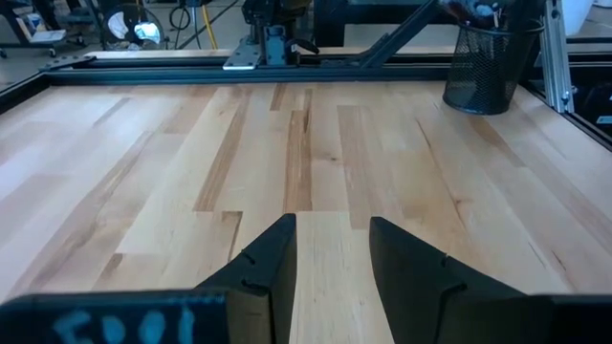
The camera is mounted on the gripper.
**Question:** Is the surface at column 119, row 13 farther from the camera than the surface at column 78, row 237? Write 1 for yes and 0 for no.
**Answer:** 1

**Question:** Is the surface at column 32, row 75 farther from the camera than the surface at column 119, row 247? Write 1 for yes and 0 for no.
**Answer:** 1

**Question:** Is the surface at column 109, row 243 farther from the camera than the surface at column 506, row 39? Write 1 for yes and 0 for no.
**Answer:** 0

